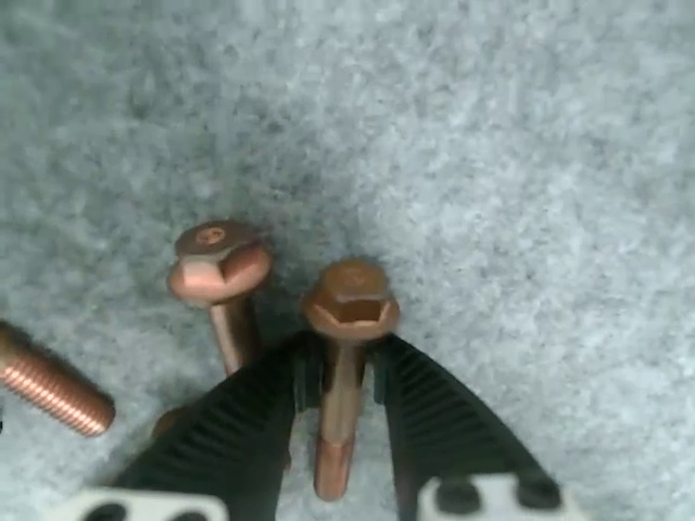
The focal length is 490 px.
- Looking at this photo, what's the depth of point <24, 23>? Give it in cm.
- I'd estimate 8.3 cm.
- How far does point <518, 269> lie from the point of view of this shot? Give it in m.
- Maybe 0.115 m.
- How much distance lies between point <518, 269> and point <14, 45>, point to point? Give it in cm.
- Roughly 11.0 cm in a straight line.
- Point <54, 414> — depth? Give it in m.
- The camera is 0.113 m from point <54, 414>.
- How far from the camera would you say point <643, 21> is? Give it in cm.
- Around 9.1 cm.
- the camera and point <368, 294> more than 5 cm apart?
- yes
